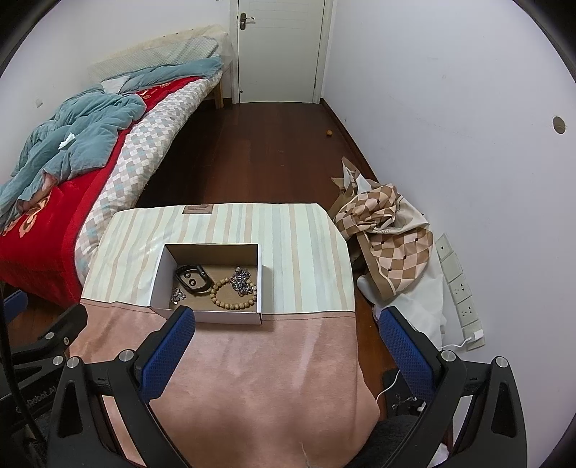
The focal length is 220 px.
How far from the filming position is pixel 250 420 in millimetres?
256

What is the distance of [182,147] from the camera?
1.410 meters

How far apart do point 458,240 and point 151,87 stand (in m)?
2.106

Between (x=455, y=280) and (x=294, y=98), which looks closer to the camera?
(x=455, y=280)

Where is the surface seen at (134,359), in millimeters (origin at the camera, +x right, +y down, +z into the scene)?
(-57, 43, 60)

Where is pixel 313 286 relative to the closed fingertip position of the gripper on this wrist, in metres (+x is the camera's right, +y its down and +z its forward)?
(0.046, 0.039, 0.266)

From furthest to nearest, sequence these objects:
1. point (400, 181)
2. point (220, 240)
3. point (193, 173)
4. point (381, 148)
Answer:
point (193, 173) → point (381, 148) → point (400, 181) → point (220, 240)

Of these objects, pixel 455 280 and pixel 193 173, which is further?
pixel 193 173

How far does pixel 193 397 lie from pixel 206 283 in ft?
0.654

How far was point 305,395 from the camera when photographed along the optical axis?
287 mm

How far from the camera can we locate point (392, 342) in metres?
0.090

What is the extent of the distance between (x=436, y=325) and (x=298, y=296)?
528 millimetres

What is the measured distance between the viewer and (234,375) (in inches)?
11.73

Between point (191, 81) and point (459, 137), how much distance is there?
155.5 centimetres

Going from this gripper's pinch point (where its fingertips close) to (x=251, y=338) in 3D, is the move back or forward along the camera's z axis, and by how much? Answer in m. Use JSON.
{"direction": "forward", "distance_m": 0.207}

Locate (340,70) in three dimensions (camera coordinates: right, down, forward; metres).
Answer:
(0.444, -1.439, 1.380)

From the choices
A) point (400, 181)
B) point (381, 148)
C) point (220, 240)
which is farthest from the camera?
point (381, 148)

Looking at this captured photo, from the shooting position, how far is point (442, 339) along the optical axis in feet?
2.068

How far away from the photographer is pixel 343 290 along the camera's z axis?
0.400 m

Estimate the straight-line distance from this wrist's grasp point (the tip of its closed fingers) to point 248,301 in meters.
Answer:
0.250

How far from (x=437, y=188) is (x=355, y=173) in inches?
14.76

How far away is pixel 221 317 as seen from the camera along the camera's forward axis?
1.017 ft

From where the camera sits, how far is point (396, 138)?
92.0cm

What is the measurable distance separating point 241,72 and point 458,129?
1990mm

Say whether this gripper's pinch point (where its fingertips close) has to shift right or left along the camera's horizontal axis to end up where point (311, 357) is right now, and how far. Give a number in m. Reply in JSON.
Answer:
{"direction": "right", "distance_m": 0.038}

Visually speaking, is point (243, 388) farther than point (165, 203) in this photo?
No

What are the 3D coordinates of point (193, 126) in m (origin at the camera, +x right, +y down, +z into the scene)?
(-0.815, -1.033, 1.613)
